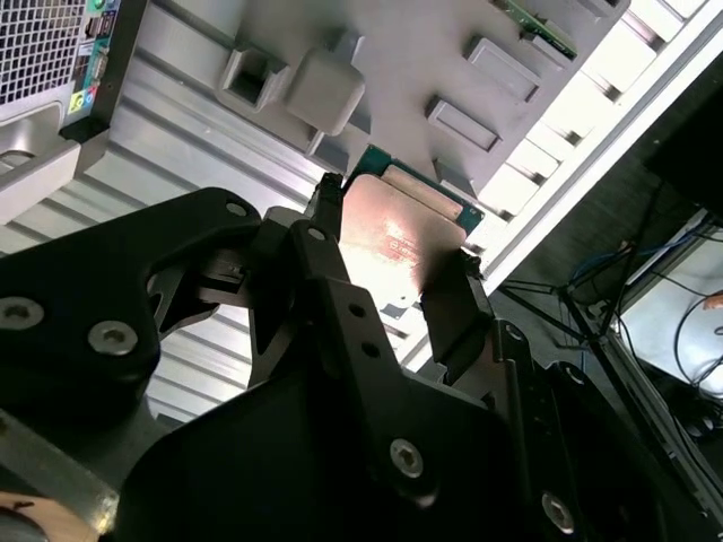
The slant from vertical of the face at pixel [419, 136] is 89°.
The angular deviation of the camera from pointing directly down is 33°.
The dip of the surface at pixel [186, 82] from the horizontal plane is 0°.
